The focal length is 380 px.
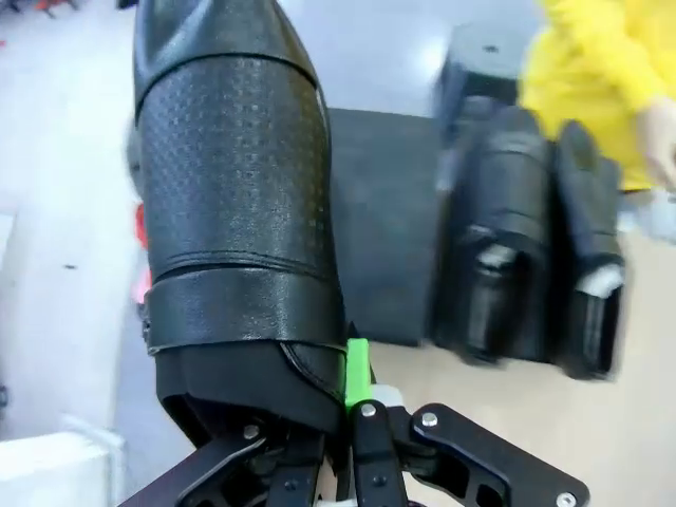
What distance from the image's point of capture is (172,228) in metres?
0.103

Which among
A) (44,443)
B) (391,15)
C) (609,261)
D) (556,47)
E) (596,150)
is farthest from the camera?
(391,15)

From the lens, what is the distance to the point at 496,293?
323 millimetres

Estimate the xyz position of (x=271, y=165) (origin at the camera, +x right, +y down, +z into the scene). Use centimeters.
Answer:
(-2.0, -2.8, 10.9)

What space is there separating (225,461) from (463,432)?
65 mm

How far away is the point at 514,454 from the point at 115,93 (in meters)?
2.350

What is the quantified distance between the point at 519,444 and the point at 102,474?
168.1cm

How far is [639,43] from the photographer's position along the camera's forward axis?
1.028 ft

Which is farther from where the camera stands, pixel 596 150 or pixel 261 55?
pixel 596 150

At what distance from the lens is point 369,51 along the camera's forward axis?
5.358 feet

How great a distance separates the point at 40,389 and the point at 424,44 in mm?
2570

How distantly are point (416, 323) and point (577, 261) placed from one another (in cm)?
18.1

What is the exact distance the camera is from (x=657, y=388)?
15.97 inches

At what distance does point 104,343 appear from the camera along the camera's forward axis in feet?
4.777

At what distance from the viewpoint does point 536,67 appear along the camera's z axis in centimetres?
57.2

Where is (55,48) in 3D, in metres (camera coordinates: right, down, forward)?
(-2.141, -1.582, 1.964)

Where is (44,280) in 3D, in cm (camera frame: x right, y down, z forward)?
(-152.8, 10.6, 155.7)

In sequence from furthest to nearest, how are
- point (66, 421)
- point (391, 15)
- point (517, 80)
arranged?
point (391, 15) → point (66, 421) → point (517, 80)

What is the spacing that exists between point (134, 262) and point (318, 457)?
5.547ft

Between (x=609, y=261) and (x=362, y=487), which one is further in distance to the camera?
(x=609, y=261)

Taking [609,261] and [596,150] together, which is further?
[596,150]

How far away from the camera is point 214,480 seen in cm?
8.6

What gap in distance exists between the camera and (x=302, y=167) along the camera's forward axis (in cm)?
11.5
